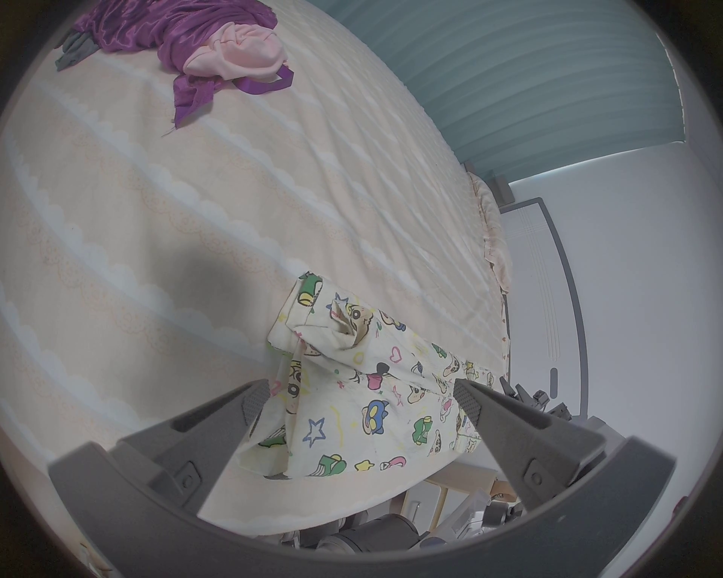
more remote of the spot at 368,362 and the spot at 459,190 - The spot at 459,190.
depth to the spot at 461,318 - 43 cm.
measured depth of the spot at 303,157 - 19 cm.
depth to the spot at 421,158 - 46 cm.
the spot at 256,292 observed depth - 14 cm.
